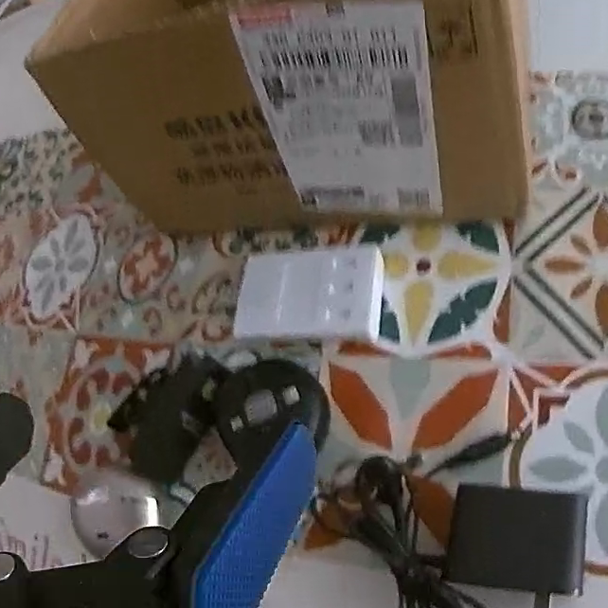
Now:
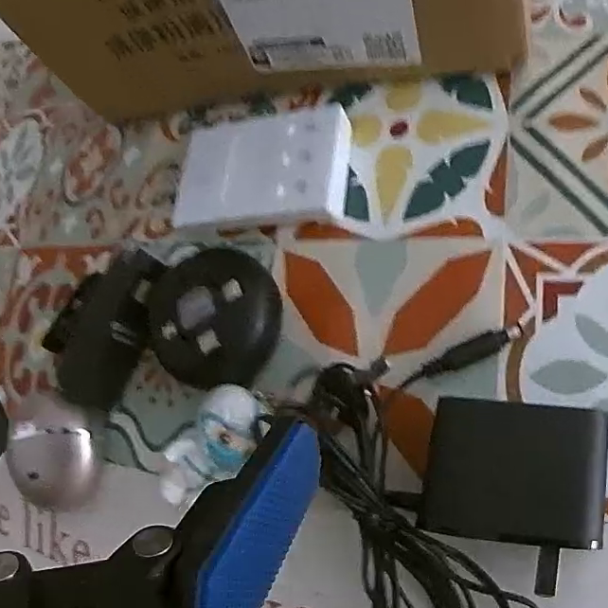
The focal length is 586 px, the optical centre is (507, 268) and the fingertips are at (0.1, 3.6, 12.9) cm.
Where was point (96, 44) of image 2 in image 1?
[163, 170]
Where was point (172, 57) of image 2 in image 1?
[231, 190]
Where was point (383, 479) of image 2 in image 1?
[414, 545]
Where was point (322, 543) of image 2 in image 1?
[361, 593]
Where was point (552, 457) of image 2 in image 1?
[545, 526]
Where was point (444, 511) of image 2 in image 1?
[461, 570]
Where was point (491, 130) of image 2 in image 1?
[499, 270]
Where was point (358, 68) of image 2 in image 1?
[391, 214]
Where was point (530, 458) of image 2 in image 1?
[527, 527]
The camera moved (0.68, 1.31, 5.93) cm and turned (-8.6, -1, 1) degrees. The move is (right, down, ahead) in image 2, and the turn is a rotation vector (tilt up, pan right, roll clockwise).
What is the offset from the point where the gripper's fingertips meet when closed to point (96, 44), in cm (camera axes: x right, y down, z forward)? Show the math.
Match in image 1: (163, 170)
Lens distortion: too large to triangulate
Estimated depth ≈ 19.5 cm
Right of the camera ≈ -18.0 cm
Down from the camera ≈ -9.8 cm
From the fingertips = (right, down, depth) - fingertips = (-18.0, -9.8, 19.5) - (0.1, 3.6, 12.9) = (-18.1, -13.4, 6.6) cm
Between the fingers? no
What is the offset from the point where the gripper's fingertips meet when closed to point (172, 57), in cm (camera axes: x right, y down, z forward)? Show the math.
Match in image 1: (231, 190)
Lens distortion: too large to triangulate
Estimated depth ≈ 21.2 cm
Right of the camera ≈ -14.5 cm
Down from the camera ≈ -9.2 cm
From the fingertips = (right, down, depth) - fingertips = (-14.5, -9.2, 21.2) - (0.1, 3.6, 12.9) = (-14.6, -12.8, 8.3) cm
Between the fingers? no
